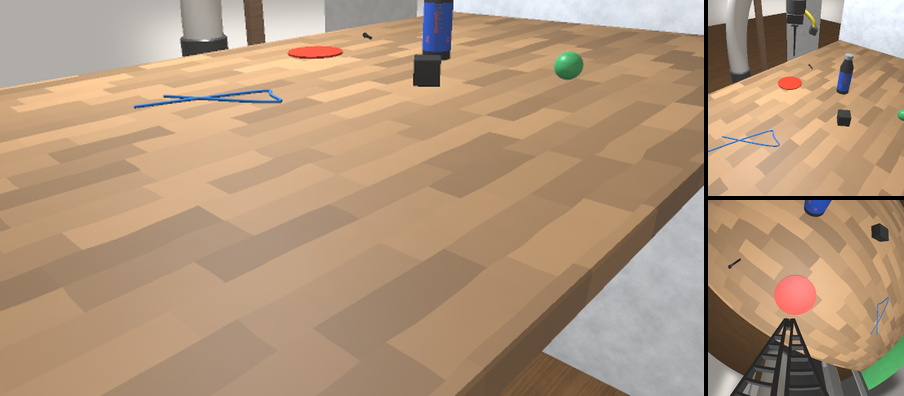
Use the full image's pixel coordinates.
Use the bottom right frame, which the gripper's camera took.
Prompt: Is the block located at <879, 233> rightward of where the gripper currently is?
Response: yep

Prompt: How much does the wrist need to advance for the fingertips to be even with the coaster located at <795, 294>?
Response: 11.9cm

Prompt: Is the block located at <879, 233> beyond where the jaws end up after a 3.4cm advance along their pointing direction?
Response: yep

